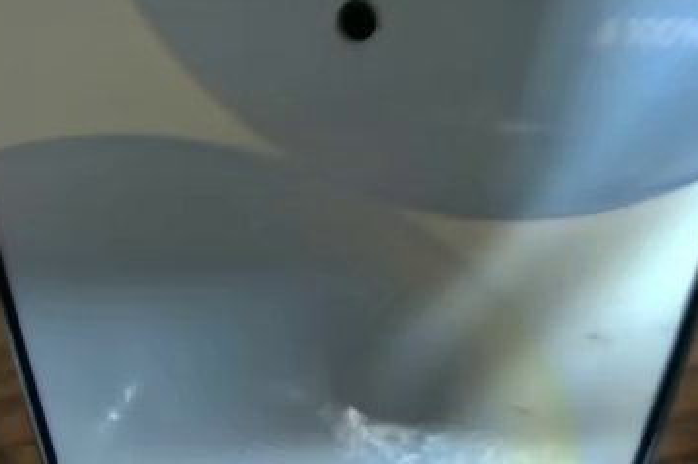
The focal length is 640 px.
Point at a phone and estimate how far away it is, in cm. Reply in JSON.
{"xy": [357, 182], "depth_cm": 6.2}
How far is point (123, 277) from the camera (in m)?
0.067
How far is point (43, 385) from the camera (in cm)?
7.4
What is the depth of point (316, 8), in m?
0.054
